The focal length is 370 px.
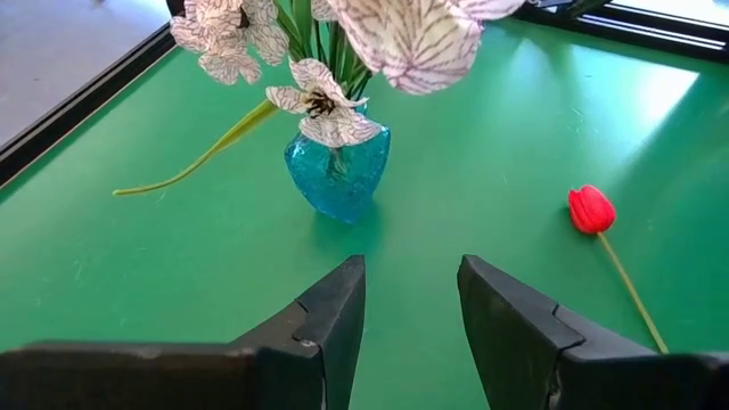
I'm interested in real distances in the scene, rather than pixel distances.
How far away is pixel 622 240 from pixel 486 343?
1.165ft

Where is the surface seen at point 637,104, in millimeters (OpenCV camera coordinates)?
(353, -137, 477)

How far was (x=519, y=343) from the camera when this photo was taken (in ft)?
0.233

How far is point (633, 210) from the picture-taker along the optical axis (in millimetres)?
383

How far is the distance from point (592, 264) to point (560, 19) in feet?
1.386

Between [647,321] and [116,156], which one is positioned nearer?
[647,321]

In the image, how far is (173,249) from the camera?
1.155ft

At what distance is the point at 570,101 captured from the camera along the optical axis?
47.7cm

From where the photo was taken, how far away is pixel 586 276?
34.0cm

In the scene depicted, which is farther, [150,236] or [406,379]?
[150,236]

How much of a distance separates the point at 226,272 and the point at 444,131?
289 mm

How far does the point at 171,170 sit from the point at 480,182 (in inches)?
13.37

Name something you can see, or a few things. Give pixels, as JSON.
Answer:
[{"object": "blue glass vase", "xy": [340, 172]}]

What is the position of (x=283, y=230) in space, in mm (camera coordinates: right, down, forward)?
(-83, 21, 365)

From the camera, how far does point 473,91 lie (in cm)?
48.4

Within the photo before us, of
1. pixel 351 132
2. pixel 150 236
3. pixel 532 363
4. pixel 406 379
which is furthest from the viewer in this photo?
pixel 150 236

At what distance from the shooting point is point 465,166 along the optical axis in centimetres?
41.2

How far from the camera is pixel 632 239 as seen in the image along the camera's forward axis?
36.3cm
